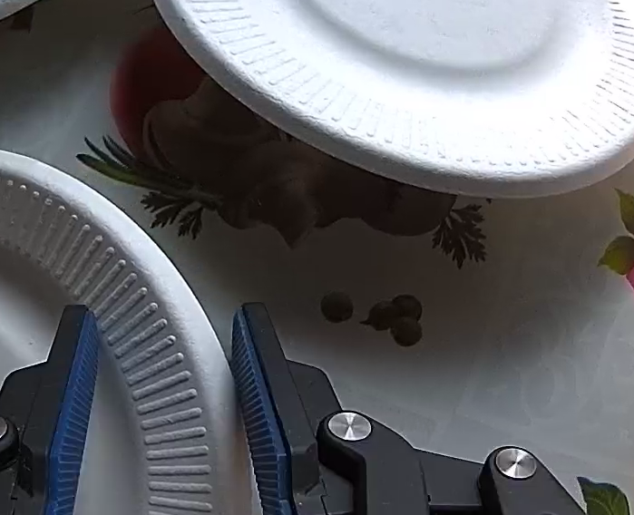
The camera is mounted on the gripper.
does the table at pixel [478, 360] sit closer to the lens than pixel [481, 513] does
[a] Yes
[b] No
-> b
Is it pixel [558, 370] or pixel [177, 512] that's closer to the camera?
[a] pixel [558, 370]
[b] pixel [177, 512]
-> b
Determine the additional camera distance of pixel [107, 375] over pixel [24, 490].
[a] 111 mm
[b] 241 mm
[c] 522 mm
[d] 51 mm
-> d
Please report the distance between the lens and pixel [426, 419].
[a] 31 mm
[b] 64 mm
[c] 15 mm
[d] 132 mm
-> d
How far from pixel [107, 375] is the table at pixel [478, 360]?
[a] 45 mm
[b] 23 mm
[c] 90 mm
-> c
